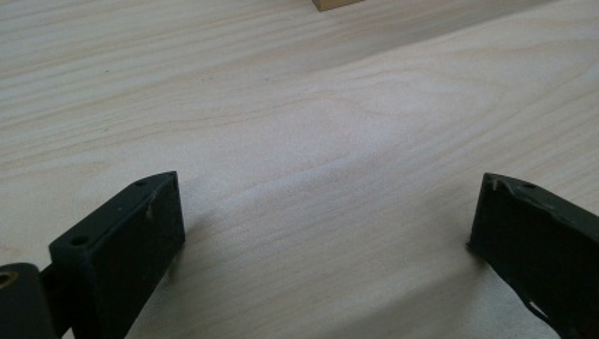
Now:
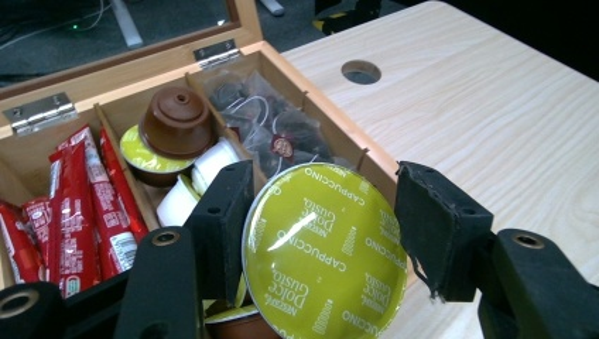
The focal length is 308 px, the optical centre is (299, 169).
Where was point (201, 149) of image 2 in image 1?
out of view
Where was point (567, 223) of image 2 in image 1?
out of view
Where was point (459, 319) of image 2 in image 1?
out of view
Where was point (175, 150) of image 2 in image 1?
out of view
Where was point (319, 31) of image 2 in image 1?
out of view
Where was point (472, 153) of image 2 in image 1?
out of view
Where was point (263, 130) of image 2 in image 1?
out of view
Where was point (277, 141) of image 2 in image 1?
out of view
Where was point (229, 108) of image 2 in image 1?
out of view
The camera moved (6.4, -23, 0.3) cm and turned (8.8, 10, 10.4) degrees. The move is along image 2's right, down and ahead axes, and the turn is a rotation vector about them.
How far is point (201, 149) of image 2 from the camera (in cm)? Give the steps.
Match in image 1: out of view, so can't triangulate
Estimated depth ≈ 22.4 cm
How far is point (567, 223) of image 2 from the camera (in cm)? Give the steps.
Match in image 1: out of view, so can't triangulate
Estimated depth ≈ 26.8 cm
